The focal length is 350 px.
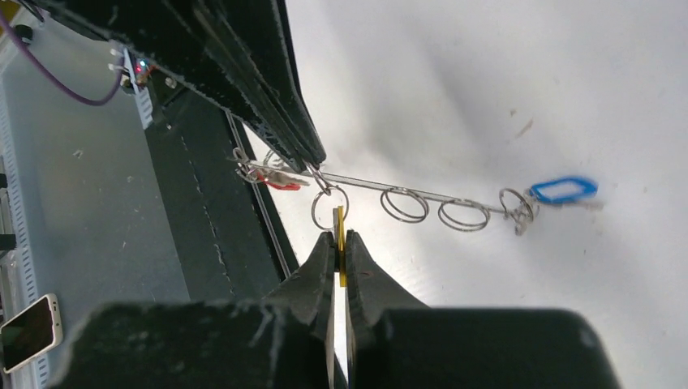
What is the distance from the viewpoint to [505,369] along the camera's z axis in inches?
1.16

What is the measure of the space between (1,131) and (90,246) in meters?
0.395

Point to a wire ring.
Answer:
[313, 209]

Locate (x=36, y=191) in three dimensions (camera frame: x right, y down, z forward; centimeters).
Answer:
(-53.9, -1.1, 60.6)

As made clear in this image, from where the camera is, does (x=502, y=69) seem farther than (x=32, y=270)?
No

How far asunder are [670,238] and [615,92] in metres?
0.106

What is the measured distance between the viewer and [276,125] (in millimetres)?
129

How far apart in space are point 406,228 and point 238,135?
224mm

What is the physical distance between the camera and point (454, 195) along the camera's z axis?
29.1 centimetres

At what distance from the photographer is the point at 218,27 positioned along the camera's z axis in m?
0.097

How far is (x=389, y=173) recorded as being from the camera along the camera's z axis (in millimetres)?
317

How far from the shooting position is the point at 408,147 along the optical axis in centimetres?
31.1

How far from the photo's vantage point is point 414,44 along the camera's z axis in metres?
0.316

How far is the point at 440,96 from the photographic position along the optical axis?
30.2cm

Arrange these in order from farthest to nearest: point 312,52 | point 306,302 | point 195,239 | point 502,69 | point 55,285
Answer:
point 55,285 > point 195,239 > point 312,52 > point 502,69 > point 306,302

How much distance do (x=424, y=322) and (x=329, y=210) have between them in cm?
31.0

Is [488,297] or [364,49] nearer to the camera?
[488,297]

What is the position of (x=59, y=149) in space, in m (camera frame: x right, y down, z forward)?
(-0.477, -0.081, 0.581)
